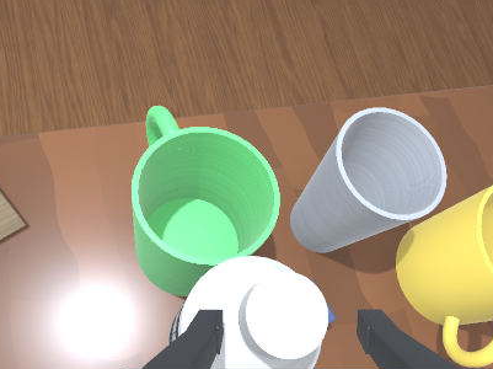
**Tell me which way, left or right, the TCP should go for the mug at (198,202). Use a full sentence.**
Aligning the TCP with the mug at (198,202) requires a shift to the left.

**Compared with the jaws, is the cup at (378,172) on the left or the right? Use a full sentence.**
Aligning the TCP with the cup at (378,172) requires a shift to the right.

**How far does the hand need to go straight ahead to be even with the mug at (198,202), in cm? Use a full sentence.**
In the pointing direction, the distance still to close between the jaws and the mug at (198,202) is 17.2 cm.

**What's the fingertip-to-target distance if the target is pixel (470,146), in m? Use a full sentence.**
Right now, pixel (470,146) is 0.341 m from the gripper tips.

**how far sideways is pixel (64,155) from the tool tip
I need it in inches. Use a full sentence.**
In the left-right direction, pixel (64,155) is displaced from the claw by 5.9 in to the left.

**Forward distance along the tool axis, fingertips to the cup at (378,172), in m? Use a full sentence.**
In the gripper's forward direction, the gap from the tips to the cup at (378,172) measures 0.157 m.

